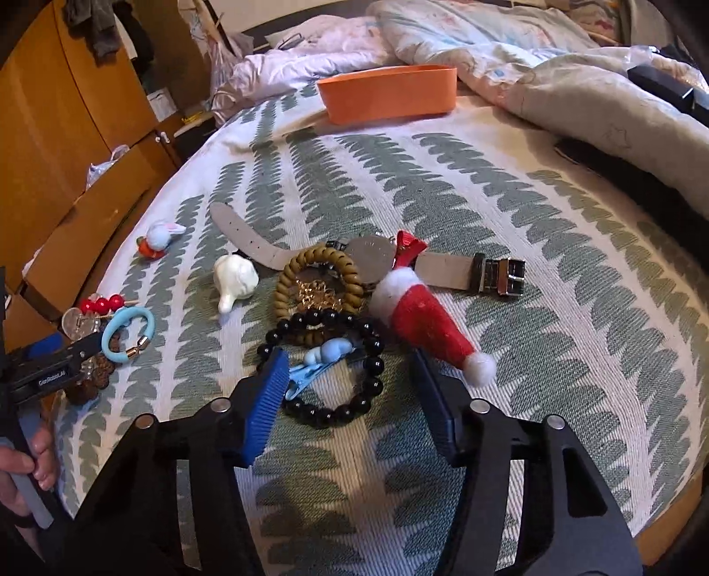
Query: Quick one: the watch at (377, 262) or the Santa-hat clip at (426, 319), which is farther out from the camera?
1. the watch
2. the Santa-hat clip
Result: 1
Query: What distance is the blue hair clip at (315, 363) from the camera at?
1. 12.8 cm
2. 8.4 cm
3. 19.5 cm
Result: 1
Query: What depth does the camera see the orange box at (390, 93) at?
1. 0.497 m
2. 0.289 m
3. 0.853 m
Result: 2
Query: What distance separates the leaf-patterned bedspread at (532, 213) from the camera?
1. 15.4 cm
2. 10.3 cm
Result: 1
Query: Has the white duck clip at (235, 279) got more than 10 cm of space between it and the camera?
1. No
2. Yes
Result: 2
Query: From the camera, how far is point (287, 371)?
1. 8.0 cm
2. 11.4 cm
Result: 2
